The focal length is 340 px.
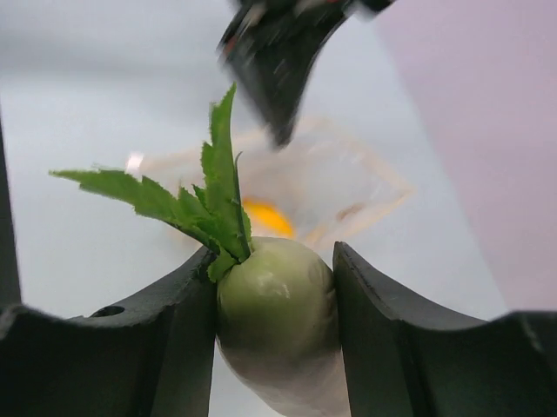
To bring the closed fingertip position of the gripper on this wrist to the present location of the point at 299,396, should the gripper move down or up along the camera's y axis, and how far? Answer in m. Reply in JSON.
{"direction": "down", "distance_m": 0.050}

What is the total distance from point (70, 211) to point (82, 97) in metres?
0.17

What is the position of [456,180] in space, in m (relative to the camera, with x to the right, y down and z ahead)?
(0.338, -0.054, 0.652)

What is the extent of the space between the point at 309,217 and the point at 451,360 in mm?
490

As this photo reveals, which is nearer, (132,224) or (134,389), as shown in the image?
(134,389)

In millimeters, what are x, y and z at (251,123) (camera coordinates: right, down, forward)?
(-47, -139, 563)

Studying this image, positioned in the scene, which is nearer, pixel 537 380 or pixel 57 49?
pixel 537 380

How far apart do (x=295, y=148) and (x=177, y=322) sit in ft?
1.70

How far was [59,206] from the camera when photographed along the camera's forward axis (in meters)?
0.41

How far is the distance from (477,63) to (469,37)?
0.156 ft

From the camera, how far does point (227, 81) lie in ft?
1.89

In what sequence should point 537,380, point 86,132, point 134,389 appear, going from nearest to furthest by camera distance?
point 537,380
point 134,389
point 86,132

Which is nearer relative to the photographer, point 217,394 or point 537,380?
point 537,380

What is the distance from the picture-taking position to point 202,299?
97 mm

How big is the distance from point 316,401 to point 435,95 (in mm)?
669

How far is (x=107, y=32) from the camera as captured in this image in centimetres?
52.8

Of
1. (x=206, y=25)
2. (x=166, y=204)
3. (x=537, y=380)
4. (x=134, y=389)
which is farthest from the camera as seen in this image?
(x=206, y=25)

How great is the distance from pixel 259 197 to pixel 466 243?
1.372 feet

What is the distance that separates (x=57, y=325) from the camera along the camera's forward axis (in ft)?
0.14

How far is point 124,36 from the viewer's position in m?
0.54

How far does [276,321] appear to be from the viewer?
0.11 metres

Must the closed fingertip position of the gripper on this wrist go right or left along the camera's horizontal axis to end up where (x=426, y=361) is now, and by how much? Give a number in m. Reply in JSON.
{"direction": "right", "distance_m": 0.025}

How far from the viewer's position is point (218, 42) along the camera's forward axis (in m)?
0.60

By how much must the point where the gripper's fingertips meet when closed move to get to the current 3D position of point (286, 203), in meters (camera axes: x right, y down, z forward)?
(0.011, -0.024, 0.381)

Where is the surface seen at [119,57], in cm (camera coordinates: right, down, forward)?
(-24.5, -23.0, 51.9)

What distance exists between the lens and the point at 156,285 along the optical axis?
0.10 meters

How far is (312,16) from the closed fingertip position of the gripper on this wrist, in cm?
21.6
